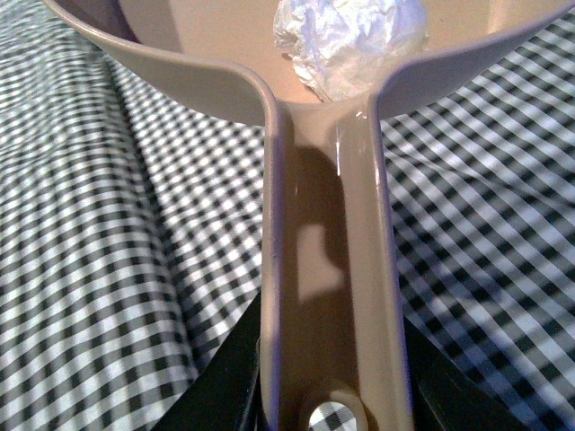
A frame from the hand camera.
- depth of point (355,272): 9 cm
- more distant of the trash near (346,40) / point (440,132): point (440,132)
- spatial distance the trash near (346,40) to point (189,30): 9 cm
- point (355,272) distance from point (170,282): 28 cm
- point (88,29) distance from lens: 10 cm
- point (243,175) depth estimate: 40 cm
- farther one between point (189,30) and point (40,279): point (40,279)
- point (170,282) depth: 34 cm
